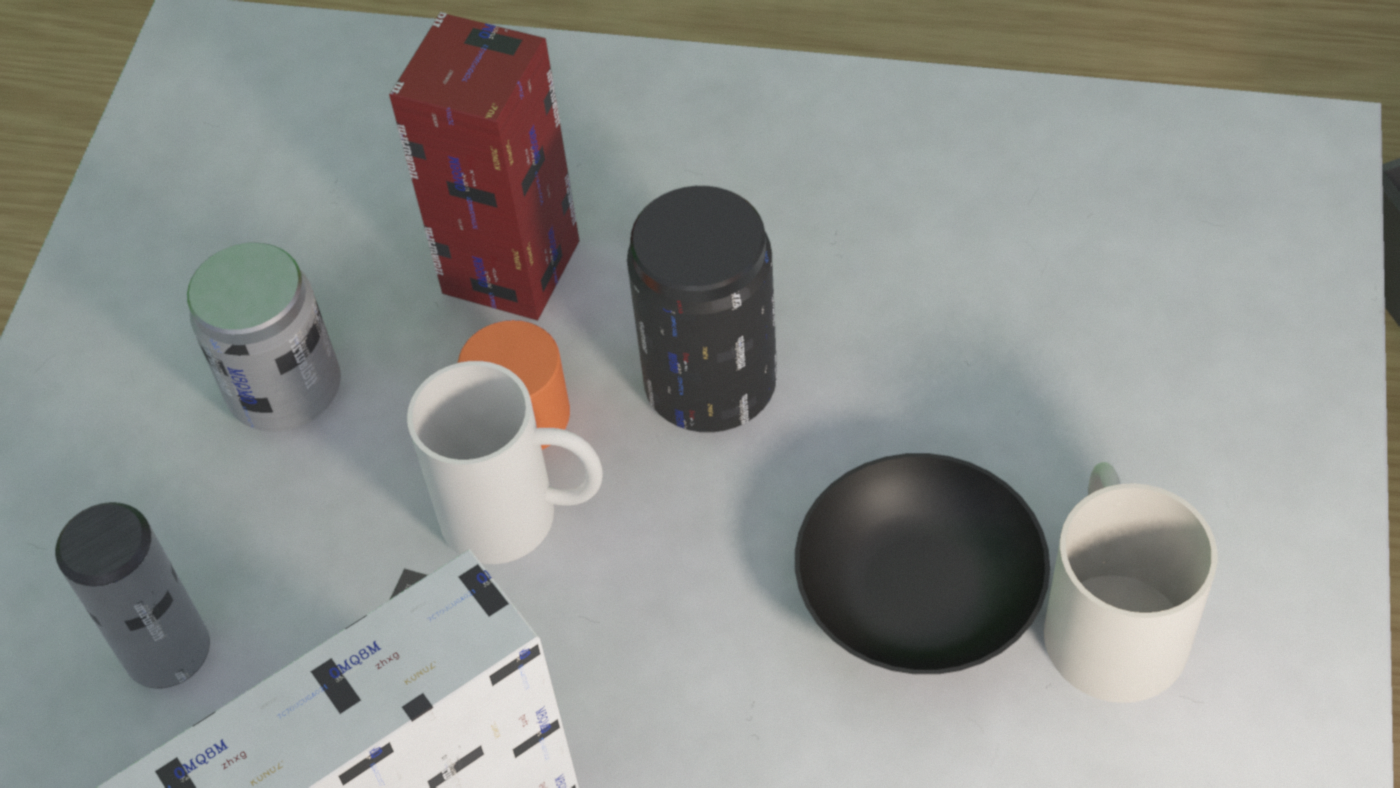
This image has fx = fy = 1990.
Q: camera to the point at x=1379, y=96 longer than camera to the box @ x=488, y=163? Write 1 for yes and 0 for no.
A: 1
Q: How far off is the bowl @ x=922, y=563 from whoever took this picture?
A: 4.0 ft.
Q: From the camera's point of view, is the point at x=1117, y=77 more than 3 ft away? Write 1 for yes and 0 for no.
A: 1
